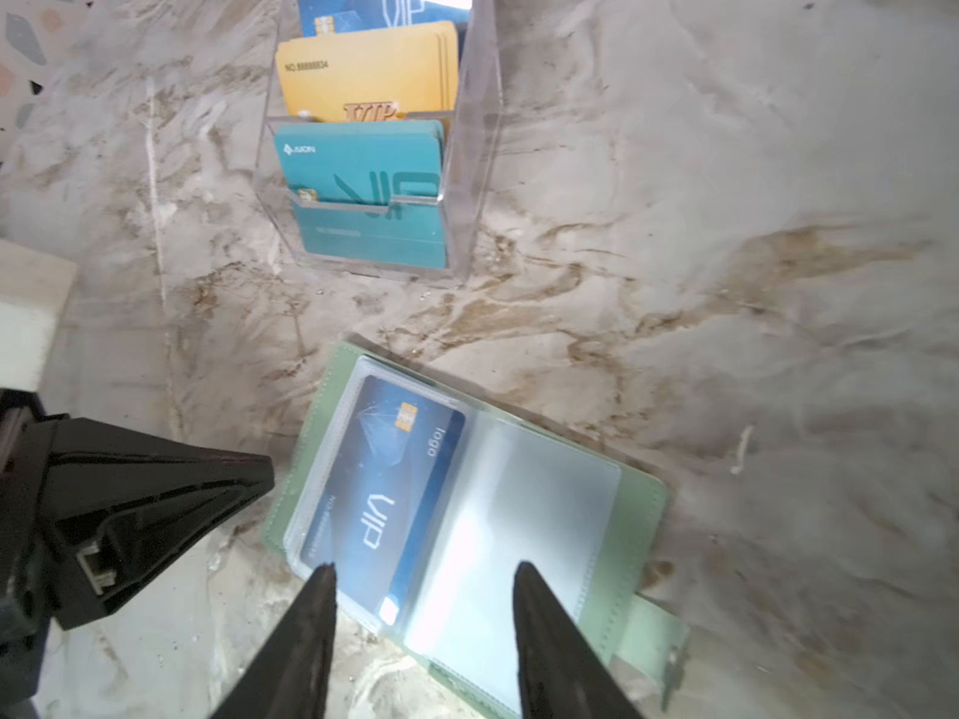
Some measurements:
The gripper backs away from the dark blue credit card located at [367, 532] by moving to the right.
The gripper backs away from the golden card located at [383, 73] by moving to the right.
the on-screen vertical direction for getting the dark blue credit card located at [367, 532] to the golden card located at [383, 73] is up
